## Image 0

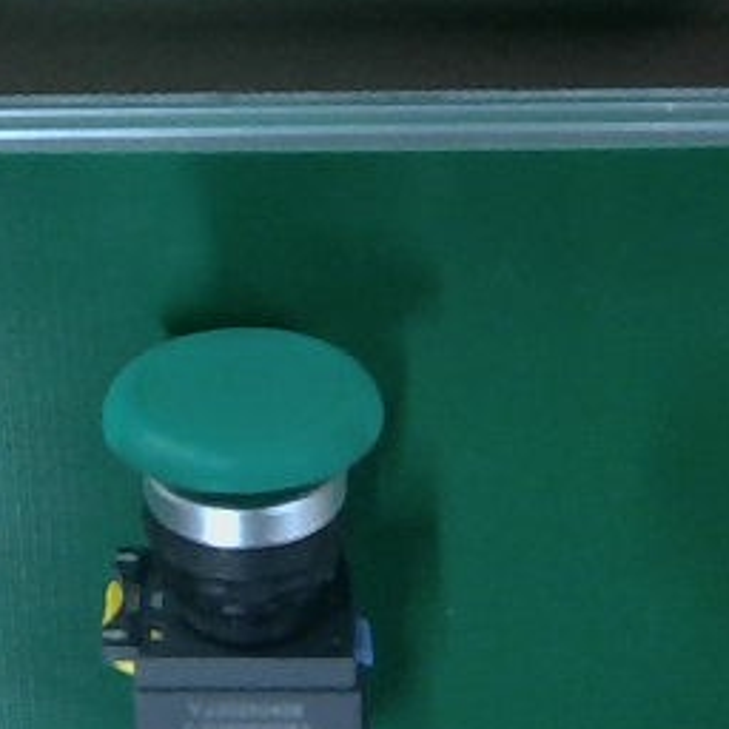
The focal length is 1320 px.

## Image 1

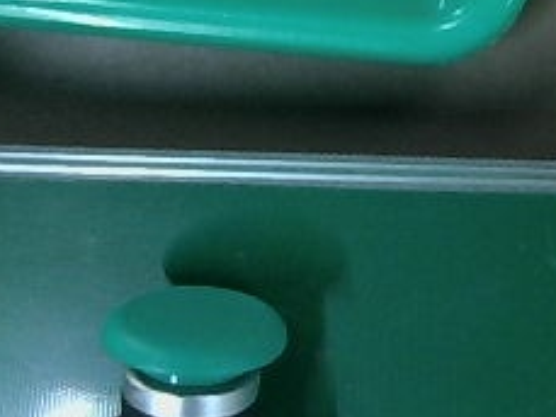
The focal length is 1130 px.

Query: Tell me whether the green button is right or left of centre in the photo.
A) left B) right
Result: A
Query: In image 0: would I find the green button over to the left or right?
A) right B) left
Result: B
